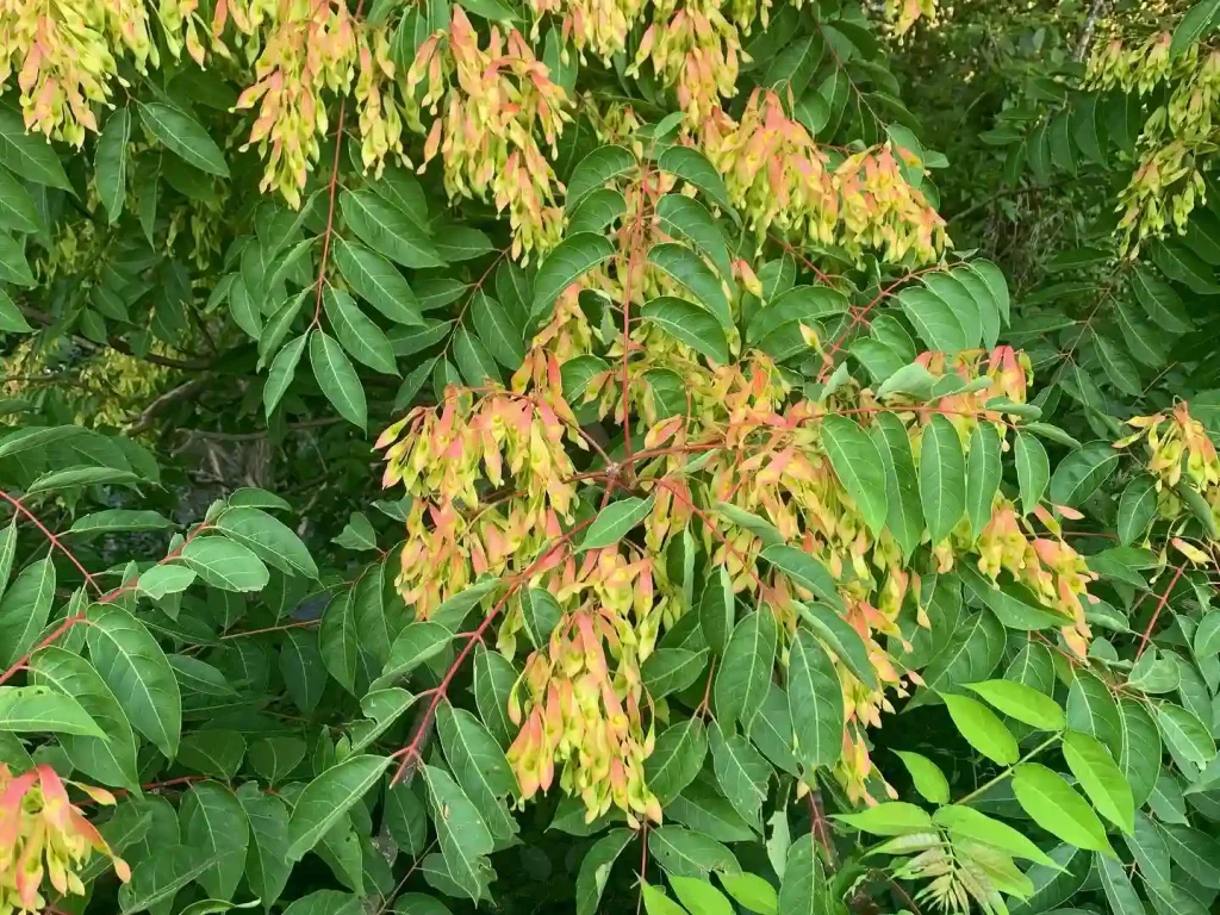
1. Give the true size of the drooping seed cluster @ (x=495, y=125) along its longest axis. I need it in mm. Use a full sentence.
The object referred to as the drooping seed cluster @ (x=495, y=125) is roughly 182mm long.
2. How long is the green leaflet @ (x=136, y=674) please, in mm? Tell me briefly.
Taking its longest dimension, the green leaflet @ (x=136, y=674) measures about 104mm.
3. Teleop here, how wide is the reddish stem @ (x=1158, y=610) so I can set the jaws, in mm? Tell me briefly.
The real width of the reddish stem @ (x=1158, y=610) is roughly 4mm.
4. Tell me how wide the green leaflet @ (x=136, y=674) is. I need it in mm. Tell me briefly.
The green leaflet @ (x=136, y=674) measures 40mm across.
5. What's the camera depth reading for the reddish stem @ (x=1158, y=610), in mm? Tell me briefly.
The camera depth at the reddish stem @ (x=1158, y=610) is 1067mm.
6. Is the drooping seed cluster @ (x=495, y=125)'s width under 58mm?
No
